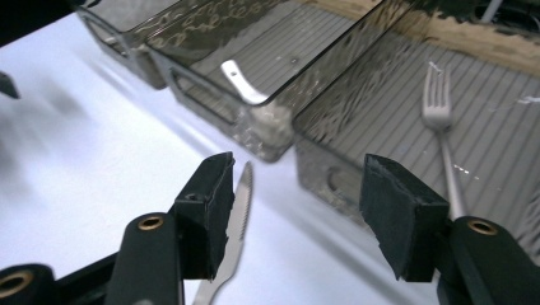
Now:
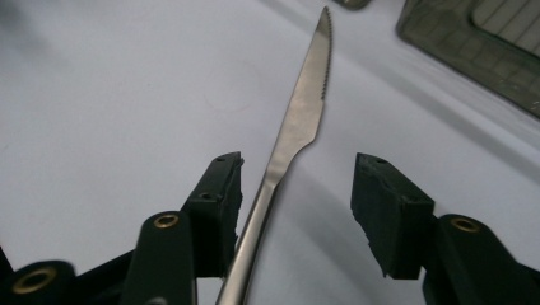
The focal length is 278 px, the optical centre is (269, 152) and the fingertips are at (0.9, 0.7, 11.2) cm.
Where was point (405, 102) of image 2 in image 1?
[303, 239]
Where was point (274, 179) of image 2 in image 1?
out of view
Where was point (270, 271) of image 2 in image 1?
out of view
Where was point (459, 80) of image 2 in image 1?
[342, 220]
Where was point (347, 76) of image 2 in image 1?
[263, 218]
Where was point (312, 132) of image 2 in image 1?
[232, 269]
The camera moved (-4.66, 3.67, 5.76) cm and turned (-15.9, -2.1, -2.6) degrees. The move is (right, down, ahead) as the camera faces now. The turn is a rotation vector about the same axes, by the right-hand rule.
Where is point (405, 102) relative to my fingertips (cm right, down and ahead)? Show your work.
Same point in image 1: (303, 239)
Lens distortion: small
With the camera's turn undone = (303, 239) rotated by (15.9, 2.1, 2.6) degrees = (310, 161)
Disparity in x = 310 - 405 = -95 px
Pixels from centre = 310 - 269 = 41 px
Depth = (focal length * move right - pixels from centre * move ahead) / disparity = (278 * (-4.66) - 41 * 5.76) / (-95) = (-1295.48 - 236.16) / (-95) = -1531.64 / (-95) = 16.1 cm
Right of the camera = (x - centre x) * depth / focal length = (405 - 269) * 16.1 / 278 = 7.9 cm
Down from the camera = (y - centre y) * depth / focal length = (102 - 152) * 16.1 / 278 = -2.9 cm
From the fingertips = (right, down, depth) - fingertips = (7.9, -2.9, 16.1) - (0.9, 0.7, 11.2) = (7.0, -3.6, 4.9) cm
Is that point where the fingertips would close? no
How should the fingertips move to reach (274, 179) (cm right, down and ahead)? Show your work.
Same point in image 1: out of view, so can't triangulate
Depth by eye: about 15.4 cm
Right of the camera = (x - centre x) * depth / focal length = (274 - 269) * 15.4 / 278 = 0.3 cm
Down from the camera = (y - centre y) * depth / focal length = (179 - 152) * 15.4 / 278 = 1.5 cm
From the fingertips = (right, down, depth) - fingertips = (0.3, 1.5, 15.4) - (0.9, 0.7, 11.2) = (-0.6, 0.8, 4.2) cm
Is that point where the fingertips would close? no
